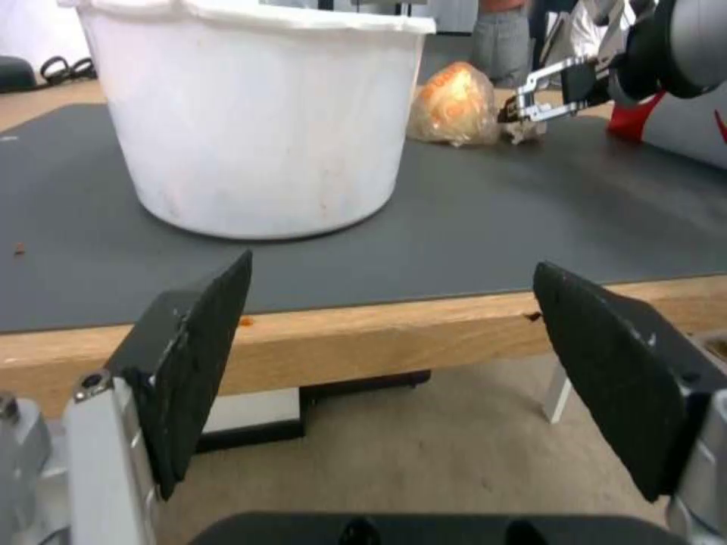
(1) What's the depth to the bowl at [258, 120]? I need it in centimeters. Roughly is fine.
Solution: 18 cm or so.
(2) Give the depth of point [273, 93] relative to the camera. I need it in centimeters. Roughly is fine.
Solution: Roughly 17 cm from the viewpoint.
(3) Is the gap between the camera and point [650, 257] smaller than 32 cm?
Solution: Yes
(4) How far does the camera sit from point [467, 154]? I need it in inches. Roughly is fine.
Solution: Point [467, 154] sits about 15 in away.
